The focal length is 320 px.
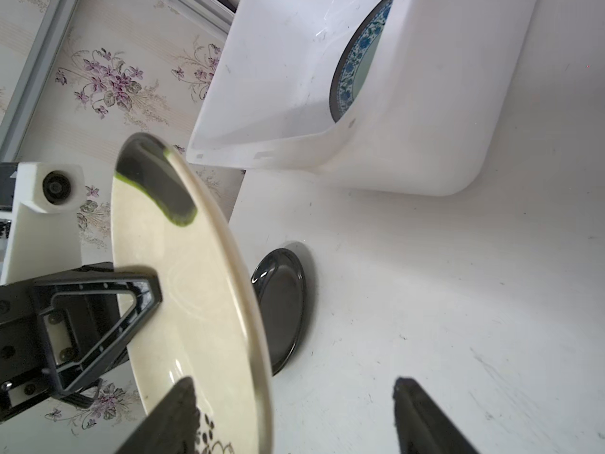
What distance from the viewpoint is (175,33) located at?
24.74 inches

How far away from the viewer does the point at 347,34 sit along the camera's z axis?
1.588ft

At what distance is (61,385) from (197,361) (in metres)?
0.09

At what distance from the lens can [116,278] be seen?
181 mm

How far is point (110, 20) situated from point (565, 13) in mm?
676

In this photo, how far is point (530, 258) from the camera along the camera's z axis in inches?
8.54

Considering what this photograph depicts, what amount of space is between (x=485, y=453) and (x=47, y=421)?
73.7 cm

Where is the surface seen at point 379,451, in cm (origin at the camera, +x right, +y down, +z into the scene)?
(6.0, 16.6, 26.5)

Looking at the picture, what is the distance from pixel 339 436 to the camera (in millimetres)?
299

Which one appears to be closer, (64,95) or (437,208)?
(437,208)

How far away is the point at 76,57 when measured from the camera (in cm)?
54.9

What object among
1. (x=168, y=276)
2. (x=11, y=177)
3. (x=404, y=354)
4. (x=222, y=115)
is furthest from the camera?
(x=222, y=115)

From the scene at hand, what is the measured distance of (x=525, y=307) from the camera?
0.696 feet

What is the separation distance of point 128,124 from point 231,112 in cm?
24.5

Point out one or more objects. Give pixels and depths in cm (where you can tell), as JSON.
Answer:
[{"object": "cream plate", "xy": [193, 314], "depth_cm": 15.5}, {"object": "black plate", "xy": [281, 304]}]

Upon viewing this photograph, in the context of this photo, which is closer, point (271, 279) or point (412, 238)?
point (412, 238)

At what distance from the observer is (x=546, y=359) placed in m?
0.20

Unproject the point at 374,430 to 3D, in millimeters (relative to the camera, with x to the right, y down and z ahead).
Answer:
(58, 155, 273)
